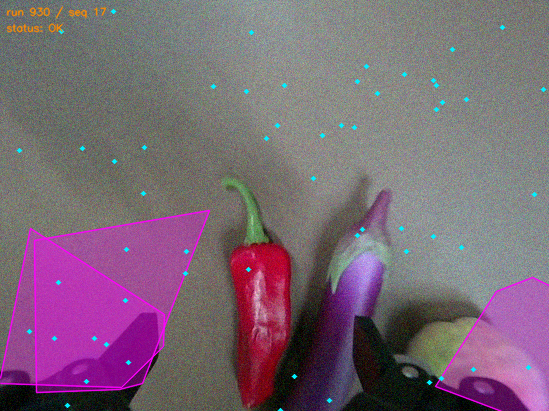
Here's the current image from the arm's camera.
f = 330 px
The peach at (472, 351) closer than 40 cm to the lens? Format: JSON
{"value": true}
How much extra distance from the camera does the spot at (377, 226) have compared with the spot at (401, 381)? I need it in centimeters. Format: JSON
{"value_cm": 10.9}
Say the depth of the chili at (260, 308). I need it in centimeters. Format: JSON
{"value_cm": 21.5}
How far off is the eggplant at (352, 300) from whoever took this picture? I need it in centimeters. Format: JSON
{"value_cm": 20.7}
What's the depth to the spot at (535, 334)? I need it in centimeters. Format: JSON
{"value_cm": 24.6}
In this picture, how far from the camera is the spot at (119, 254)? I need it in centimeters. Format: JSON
{"value_cm": 25.2}
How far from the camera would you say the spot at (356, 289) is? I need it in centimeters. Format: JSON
{"value_cm": 20.6}
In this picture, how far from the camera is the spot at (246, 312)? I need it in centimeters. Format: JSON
{"value_cm": 21.7}
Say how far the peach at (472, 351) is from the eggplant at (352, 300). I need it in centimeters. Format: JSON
{"value_cm": 8.6}
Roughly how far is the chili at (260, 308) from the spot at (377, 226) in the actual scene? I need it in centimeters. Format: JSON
{"value_cm": 9.1}
